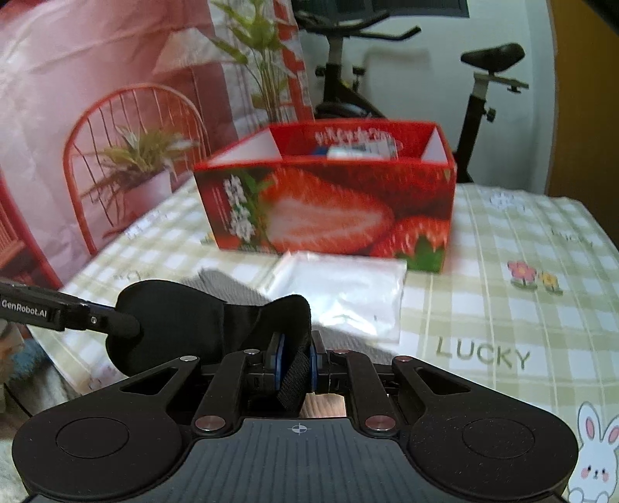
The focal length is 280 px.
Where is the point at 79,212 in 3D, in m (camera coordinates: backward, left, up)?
(-0.517, 0.496, 0.133)

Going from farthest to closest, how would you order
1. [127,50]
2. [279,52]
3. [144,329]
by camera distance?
1. [279,52]
2. [127,50]
3. [144,329]

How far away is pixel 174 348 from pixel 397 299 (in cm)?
21.1

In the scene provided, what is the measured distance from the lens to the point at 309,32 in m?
0.752

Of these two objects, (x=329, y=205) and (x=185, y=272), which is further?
(x=185, y=272)

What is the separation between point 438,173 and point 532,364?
19.6cm

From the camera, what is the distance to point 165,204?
2.017ft

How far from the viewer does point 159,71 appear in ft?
1.781

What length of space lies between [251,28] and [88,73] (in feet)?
1.797

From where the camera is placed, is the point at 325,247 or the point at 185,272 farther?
the point at 185,272

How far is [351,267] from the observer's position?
12.53 inches

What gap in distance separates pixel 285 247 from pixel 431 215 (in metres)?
0.181

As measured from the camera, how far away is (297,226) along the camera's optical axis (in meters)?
0.335

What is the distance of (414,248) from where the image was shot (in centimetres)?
29.4

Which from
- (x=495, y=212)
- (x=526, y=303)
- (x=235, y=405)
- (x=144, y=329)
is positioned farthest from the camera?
(x=495, y=212)

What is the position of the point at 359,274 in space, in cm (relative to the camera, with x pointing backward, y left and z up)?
(-30.7, -6.9, -0.4)

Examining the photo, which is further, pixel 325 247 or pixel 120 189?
pixel 120 189

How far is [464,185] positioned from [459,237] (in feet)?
0.714

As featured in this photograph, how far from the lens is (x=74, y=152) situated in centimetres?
45.9

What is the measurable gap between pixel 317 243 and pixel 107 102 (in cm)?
59.6

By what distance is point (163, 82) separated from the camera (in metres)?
0.565

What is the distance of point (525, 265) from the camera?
279mm

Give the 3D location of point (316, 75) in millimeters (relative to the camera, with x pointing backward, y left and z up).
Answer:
(-1017, -86, 822)
